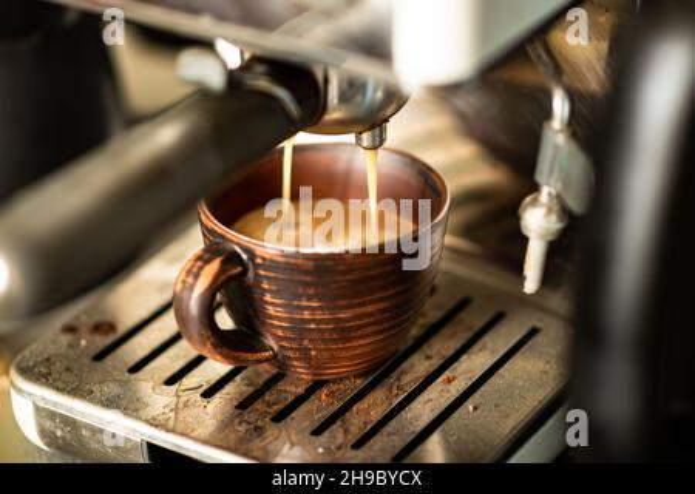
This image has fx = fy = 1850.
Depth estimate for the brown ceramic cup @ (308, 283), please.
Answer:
It's about 24.7 in away.
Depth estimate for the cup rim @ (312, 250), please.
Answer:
It's about 24.5 in away.
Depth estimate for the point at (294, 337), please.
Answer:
It's about 25.4 in away.
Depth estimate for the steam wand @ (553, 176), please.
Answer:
It's about 24.6 in away.
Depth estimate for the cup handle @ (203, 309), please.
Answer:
It's about 24.5 in away.
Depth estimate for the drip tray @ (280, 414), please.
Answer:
It's about 25.7 in away.
